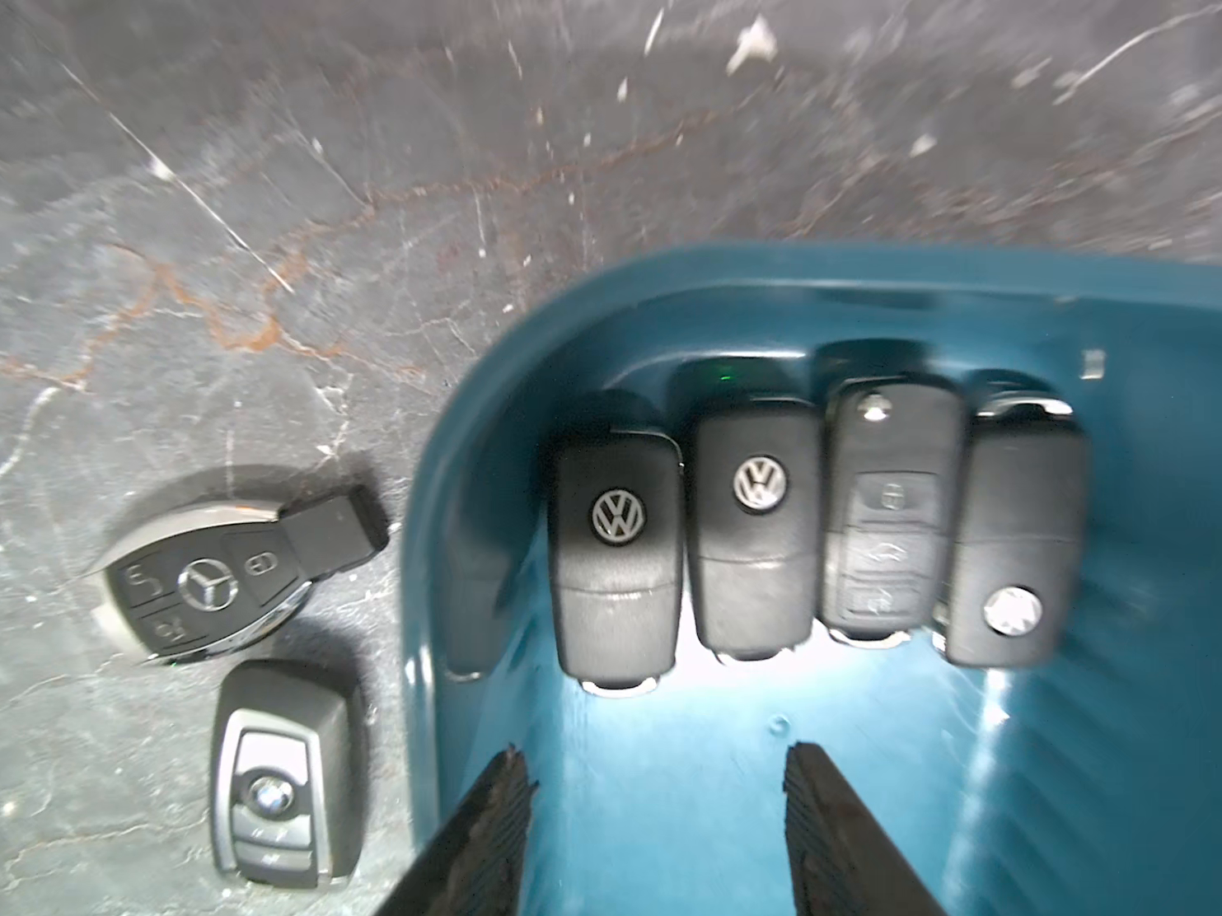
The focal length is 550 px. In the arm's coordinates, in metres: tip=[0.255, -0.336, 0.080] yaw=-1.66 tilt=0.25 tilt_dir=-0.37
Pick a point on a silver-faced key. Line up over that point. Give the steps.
Silver-faced key: pixel (286, 776)
Spot straight below the gripper: (643, 643)
Error right in the image ≈ -0.095 m
Error up in the image ≈ -0.036 m
Image right, in the arm's axes = (cos(yaw), sin(yaw)) = (cos(-1.66), sin(-1.66)) = (-0.089, -0.996)
Image up, in the arm's axes = (-sin(yaw), cos(yaw)) = (0.996, -0.089)
Move = error right × image right + error up × image up = -0.095 × (-0.089, -0.996) + (-0.036) × (0.996, -0.089) = (-0.027, 0.098) m
New position = tip + move = (0.255, -0.336) + (-0.027, 0.098) = (0.228, -0.238) m
Distance to move = √((-0.027)² + 0.098²) = 0.102 m
Lined up to begin with (within 0.02 m)? 0.102 ≥ 0.02, so no
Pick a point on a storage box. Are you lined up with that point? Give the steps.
Storage box: pixel (1201, 651)
Spot straight below the gripper: (643, 643)
Error right in the image ≈ 0.119 m
Error up in the image ≈ 0.009 m
Image right, in the arm's axes = (cos(yaw), sin(yaw)) = (cos(-1.66), sin(-1.66)) = (-0.089, -0.996)
Image up, in the arm's axes = (-sin(yaw), cos(yaw)) = (0.996, -0.089)
Move = error right × image right + error up × image up = 0.119 × (-0.089, -0.996) + 0.009 × (0.996, -0.089) = (-0.002, -0.119) m
New position = tip + move = (0.255, -0.336) + (-0.002, -0.119) = (0.253, -0.455) m
Distance to move = √((-0.002)² + (-0.119)²) = 0.119 m
Lined up (within 0.02 m)? 0.119 ≥ 0.02, so no
